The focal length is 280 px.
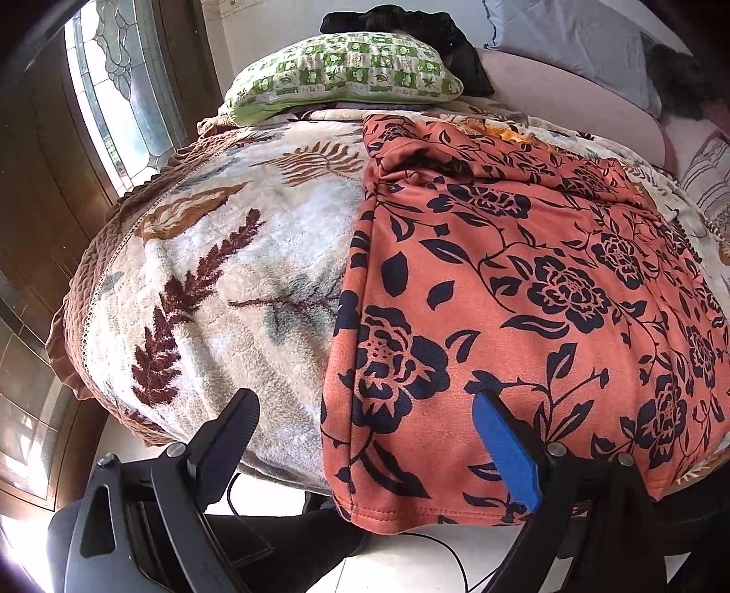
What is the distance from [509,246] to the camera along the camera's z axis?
0.597 feet

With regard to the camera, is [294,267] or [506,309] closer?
[506,309]

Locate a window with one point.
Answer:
(109, 91)

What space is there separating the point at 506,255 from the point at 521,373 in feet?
0.289

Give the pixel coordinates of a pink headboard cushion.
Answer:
(561,100)

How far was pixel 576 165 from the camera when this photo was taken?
0.293 metres

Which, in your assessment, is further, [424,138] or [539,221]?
[424,138]

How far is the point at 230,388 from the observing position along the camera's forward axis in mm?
150

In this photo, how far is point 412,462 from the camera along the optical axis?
12.9 cm

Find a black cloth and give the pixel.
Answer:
(410, 27)

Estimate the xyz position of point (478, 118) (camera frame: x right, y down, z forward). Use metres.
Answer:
(0.220, -0.373, 0.406)

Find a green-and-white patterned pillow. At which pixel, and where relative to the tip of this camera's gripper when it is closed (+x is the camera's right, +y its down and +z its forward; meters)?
[346,73], offset (-0.034, -0.499, 0.263)

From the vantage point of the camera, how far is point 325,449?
134mm

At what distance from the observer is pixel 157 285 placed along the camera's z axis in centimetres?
18.6

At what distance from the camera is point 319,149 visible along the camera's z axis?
342 mm

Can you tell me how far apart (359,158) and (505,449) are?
32.7cm

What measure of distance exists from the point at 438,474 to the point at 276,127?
0.599 metres

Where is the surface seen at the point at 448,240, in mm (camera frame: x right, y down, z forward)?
(56, -48, 176)

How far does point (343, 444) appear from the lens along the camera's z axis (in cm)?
13.1

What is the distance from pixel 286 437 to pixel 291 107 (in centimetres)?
59.5
